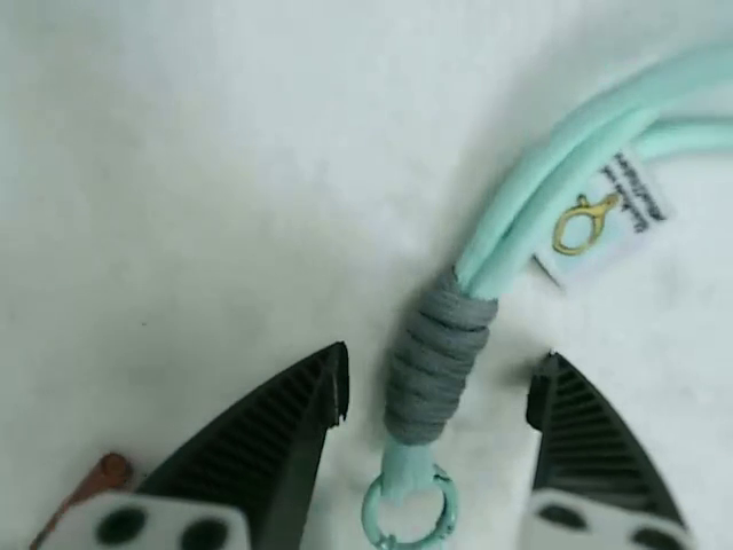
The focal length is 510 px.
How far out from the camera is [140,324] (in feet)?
0.406

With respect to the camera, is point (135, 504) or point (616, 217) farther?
point (616, 217)

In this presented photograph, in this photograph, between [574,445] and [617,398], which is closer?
[574,445]

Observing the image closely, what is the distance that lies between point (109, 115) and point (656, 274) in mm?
125

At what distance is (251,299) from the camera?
0.121 m

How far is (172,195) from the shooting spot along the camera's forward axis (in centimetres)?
11.6

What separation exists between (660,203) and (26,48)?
140 millimetres

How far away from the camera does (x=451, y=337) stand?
11.2 cm

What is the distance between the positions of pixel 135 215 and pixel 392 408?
0.242 feet

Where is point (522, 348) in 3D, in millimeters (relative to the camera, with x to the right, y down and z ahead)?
(34, 17, 120)

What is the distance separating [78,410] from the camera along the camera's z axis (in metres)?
0.130

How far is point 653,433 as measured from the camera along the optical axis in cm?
12.3

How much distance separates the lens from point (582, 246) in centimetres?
11.3

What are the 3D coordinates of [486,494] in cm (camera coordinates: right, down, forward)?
(2.7, 5.5, 12.9)

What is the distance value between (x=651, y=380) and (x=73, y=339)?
13.7 cm

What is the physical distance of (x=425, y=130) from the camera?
0.110 meters

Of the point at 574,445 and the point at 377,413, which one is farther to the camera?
the point at 377,413

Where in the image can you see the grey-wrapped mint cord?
(436, 345)
